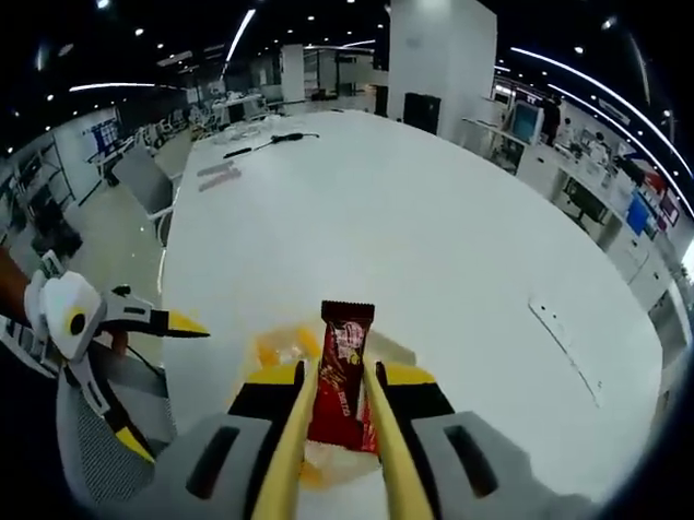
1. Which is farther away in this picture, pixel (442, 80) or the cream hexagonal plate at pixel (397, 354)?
I'd go with pixel (442, 80).
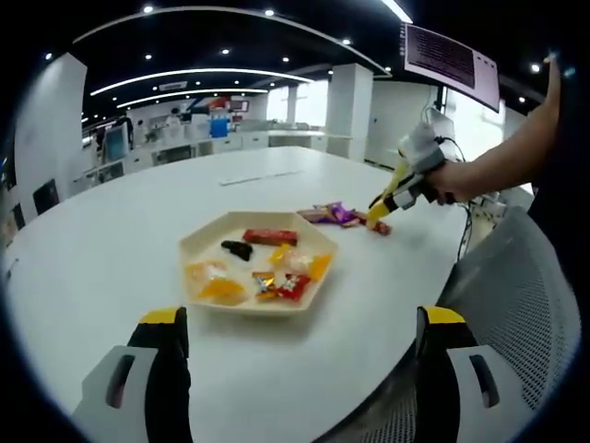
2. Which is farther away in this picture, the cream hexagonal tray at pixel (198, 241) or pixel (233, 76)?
I'd go with pixel (233, 76).
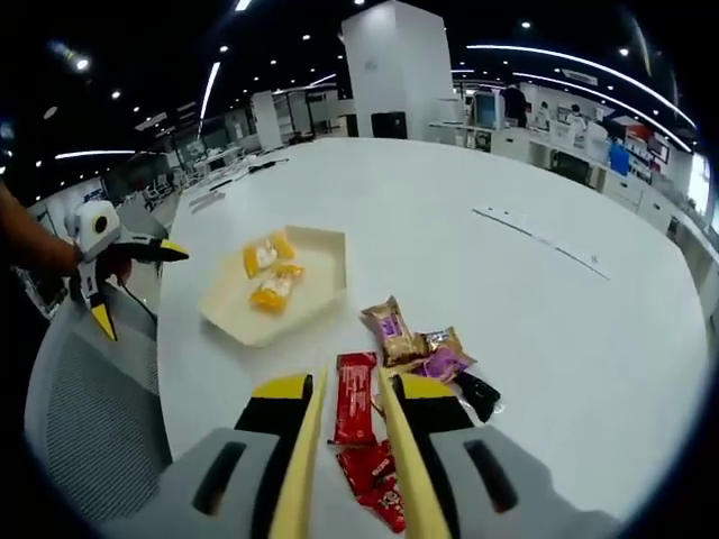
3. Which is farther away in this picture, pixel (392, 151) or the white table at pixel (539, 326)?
I'd go with pixel (392, 151).
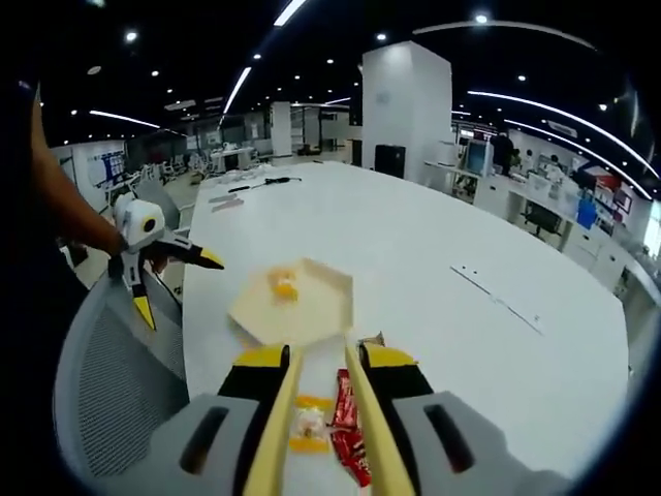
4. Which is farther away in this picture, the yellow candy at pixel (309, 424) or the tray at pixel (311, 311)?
I'd go with the tray.
